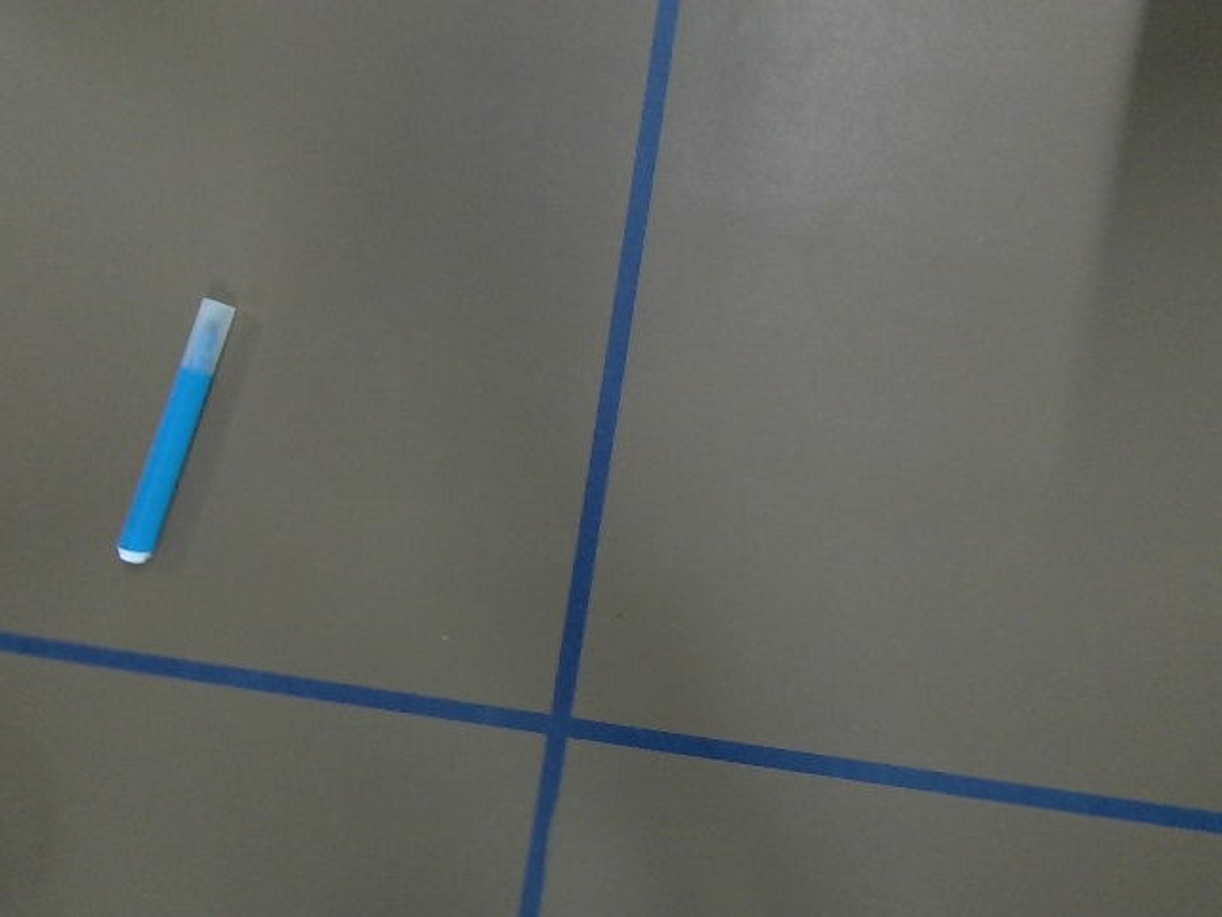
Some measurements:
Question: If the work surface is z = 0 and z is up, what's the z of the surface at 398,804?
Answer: 0.0in

